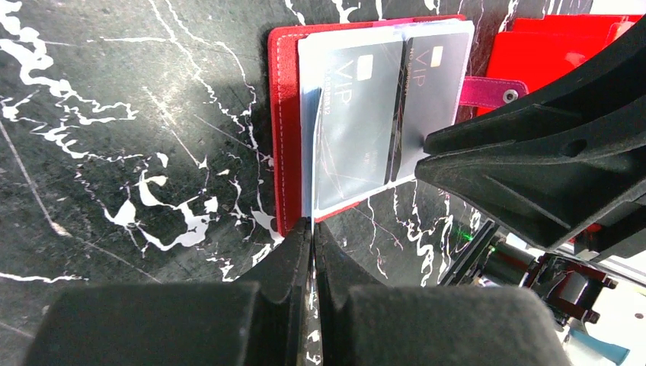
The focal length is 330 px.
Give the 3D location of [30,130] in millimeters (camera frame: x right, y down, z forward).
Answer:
(-82, -16, 93)

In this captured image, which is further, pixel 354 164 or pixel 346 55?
pixel 354 164

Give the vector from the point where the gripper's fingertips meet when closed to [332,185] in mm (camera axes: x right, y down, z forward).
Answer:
(11, -18, 29)

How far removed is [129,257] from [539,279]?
48.5cm

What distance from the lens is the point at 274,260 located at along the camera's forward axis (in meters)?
0.095

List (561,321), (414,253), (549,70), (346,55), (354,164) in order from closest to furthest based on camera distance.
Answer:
(346,55)
(354,164)
(549,70)
(414,253)
(561,321)

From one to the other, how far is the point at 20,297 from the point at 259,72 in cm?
11.5

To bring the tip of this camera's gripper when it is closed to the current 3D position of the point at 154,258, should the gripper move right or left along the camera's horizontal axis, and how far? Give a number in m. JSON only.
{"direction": "left", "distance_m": 0.064}

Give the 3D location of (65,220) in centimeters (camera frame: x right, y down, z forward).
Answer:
(-8.3, 1.1, 10.7)

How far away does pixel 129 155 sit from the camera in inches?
4.44

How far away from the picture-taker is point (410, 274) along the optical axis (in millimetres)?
335

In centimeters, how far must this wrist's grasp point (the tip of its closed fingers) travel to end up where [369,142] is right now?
6.0

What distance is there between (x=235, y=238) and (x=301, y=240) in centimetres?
5.8

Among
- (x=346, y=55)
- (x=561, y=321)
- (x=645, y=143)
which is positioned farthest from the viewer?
(x=561, y=321)

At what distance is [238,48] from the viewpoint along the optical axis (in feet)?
0.409

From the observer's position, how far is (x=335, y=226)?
0.699 ft

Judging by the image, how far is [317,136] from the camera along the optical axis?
0.152 meters

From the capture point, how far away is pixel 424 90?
19.0cm

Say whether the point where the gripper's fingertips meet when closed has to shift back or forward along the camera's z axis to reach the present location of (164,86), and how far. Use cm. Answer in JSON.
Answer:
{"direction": "back", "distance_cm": 3.7}

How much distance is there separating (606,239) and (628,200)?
0.119 feet

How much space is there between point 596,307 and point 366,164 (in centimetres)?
38.3

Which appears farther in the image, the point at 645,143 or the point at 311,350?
the point at 311,350

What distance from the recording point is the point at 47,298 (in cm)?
11.2

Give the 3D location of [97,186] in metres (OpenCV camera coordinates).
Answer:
(-0.074, 0.000, 0.110)

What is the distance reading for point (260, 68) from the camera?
134 mm

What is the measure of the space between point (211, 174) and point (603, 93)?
6.85 inches
